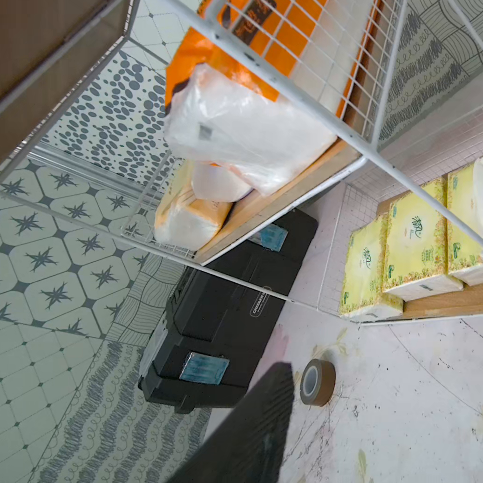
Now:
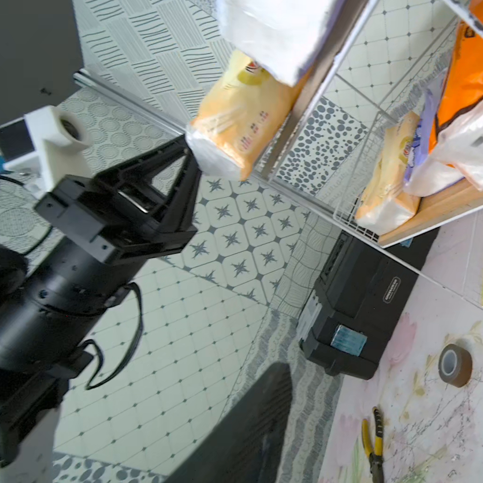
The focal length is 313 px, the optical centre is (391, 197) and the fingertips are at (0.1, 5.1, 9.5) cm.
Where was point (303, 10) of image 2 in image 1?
out of view
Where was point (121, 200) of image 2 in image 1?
out of view
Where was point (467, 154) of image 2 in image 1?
[210, 151]
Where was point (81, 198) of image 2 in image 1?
out of view
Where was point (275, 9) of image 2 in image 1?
out of view
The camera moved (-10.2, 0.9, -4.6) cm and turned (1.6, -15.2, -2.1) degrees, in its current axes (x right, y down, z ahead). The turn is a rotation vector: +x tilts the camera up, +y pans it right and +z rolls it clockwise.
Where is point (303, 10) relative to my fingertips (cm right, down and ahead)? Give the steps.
Match in image 1: out of view, so can't triangulate
Depth by eye ≈ 15.4 cm
Right of the camera ≈ -4.3 cm
Down from the camera ≈ -8.6 cm
Offset = (right, down, depth) − fingertips = (-4.3, -8.6, 15.4) − (0.1, 5.1, 9.5) = (-4.4, -13.7, 5.9) cm
Between the fingers? no
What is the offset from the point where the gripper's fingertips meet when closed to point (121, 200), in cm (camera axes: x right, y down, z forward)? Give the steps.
Match in image 1: out of view, so can't triangulate
Depth by eye ≈ 24.7 cm
Right of the camera = (x − centre x) × depth ÷ focal length = (121 − 391) × 24.7 ÷ 313 = -21.3 cm
Down from the camera = (y − centre y) × depth ÷ focal length = (200 − 197) × 24.7 ÷ 313 = 0.2 cm
Offset = (right, down, depth) − fingertips = (-21.3, 0.2, 24.7) − (0.1, 5.1, 9.5) = (-21.4, -4.9, 15.2) cm
Between the fingers? no
